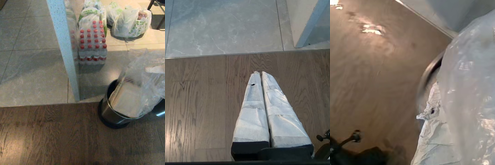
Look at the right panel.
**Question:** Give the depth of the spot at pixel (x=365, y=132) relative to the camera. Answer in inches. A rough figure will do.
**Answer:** ~32 inches

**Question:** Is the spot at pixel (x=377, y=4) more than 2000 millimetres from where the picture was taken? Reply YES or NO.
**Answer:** NO

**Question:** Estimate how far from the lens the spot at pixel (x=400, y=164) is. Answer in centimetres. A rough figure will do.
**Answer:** ~75 centimetres

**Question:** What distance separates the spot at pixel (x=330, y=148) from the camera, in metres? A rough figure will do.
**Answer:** ~0.60 metres

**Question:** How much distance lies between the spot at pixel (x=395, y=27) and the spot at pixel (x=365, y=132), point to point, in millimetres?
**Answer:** ~391 millimetres

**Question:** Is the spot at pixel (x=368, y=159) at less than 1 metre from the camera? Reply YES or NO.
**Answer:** YES

